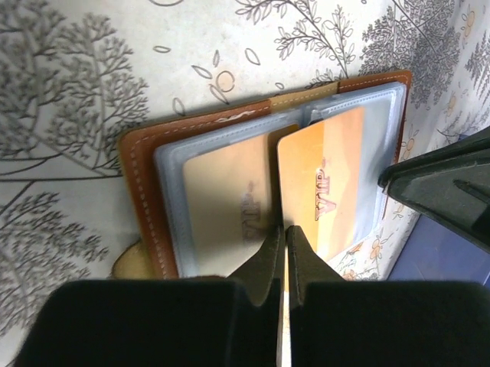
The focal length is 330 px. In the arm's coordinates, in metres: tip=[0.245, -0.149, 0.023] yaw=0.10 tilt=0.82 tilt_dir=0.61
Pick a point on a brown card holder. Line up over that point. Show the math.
Brown card holder: at (139, 141)
Spot straight below the gripper: (267, 215)
Offset right in the image ≈ -0.052 m
Offset up in the image ≈ 0.053 m
Image right, in the arm's axes = (cos(yaw), sin(yaw)) = (cos(0.10), sin(0.10)) = (0.995, 0.100)
Image up, in the arm's axes = (-sin(yaw), cos(yaw)) = (-0.100, 0.995)
Move = offset right * image right + offset up * image up = -0.052 * (0.995, 0.100) + 0.053 * (-0.100, 0.995) = (-0.057, 0.048) m
Goal = tip + move = (0.245, -0.149) + (-0.057, 0.048) = (0.188, -0.101) m
Distance to move = sqrt((-0.057)^2 + 0.048^2) = 0.075 m
Lined up before the move (within 0.02 m)? 0.075 >= 0.02, so no
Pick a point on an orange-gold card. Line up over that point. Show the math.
Orange-gold card: at (319, 152)
Spot straight below the gripper: (267, 215)
Offset right in the image ≈ 0.020 m
Offset up in the image ≈ 0.031 m
Image right, in the arm's axes = (cos(yaw), sin(yaw)) = (cos(0.10), sin(0.10)) = (0.995, 0.100)
Image up, in the arm's axes = (-sin(yaw), cos(yaw)) = (-0.100, 0.995)
Move = offset right * image right + offset up * image up = 0.020 * (0.995, 0.100) + 0.031 * (-0.100, 0.995) = (0.017, 0.033) m
Goal = tip + move = (0.245, -0.149) + (0.017, 0.033) = (0.262, -0.116) m
Distance to move = sqrt(0.017^2 + 0.033^2) = 0.037 m
Lined up before the move (within 0.02 m)? 0.037 >= 0.02, so no
